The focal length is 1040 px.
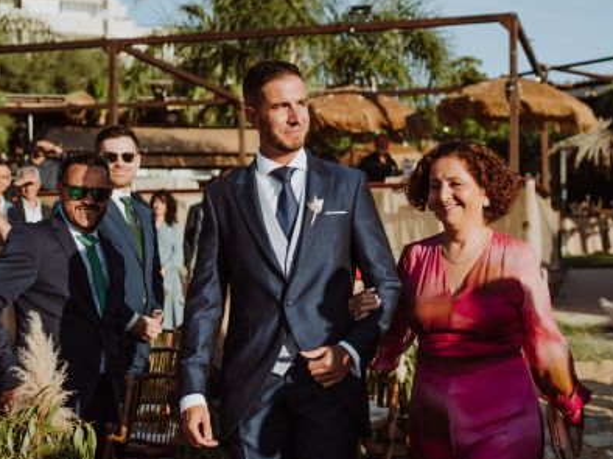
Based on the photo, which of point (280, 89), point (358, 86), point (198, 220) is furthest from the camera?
point (358, 86)

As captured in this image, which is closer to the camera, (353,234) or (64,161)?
(353,234)

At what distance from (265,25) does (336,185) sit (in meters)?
16.9

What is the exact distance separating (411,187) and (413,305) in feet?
1.86

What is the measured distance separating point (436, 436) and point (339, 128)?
13.1 meters

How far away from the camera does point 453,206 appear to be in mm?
3988

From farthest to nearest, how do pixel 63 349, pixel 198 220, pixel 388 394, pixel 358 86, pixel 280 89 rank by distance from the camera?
pixel 358 86
pixel 198 220
pixel 388 394
pixel 63 349
pixel 280 89

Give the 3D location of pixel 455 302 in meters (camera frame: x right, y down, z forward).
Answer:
(0.56, 0.27, 3.89)

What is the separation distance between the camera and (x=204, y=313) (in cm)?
377

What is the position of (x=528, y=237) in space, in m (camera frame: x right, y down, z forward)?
(2.43, 0.08, 11.32)

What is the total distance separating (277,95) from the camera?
12.3 feet

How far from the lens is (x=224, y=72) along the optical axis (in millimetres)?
21322

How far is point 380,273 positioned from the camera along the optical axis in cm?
376

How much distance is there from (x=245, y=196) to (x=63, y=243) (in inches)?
49.5

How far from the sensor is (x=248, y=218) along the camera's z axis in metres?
3.77

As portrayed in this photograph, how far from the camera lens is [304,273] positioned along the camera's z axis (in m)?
3.67

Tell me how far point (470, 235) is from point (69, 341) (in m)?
1.86

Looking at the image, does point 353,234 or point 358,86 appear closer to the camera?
point 353,234

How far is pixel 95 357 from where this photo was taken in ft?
15.4

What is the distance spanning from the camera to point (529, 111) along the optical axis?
51.3 ft

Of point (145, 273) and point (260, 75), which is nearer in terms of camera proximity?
point (260, 75)

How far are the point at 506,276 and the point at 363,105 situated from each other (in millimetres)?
13296

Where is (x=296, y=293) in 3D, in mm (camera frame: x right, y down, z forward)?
(-35, 222, 3642)
